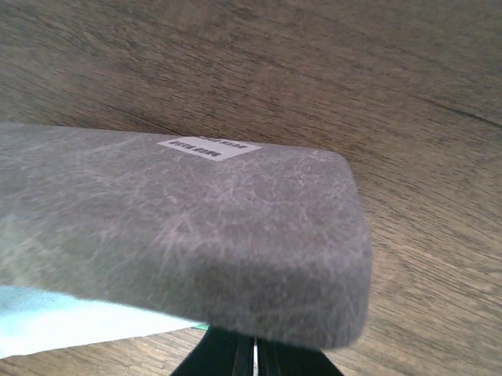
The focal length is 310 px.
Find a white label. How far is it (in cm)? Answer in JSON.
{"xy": [215, 149], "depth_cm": 9.1}
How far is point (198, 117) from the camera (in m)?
0.127
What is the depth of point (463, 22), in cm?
10.1
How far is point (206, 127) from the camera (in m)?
0.127
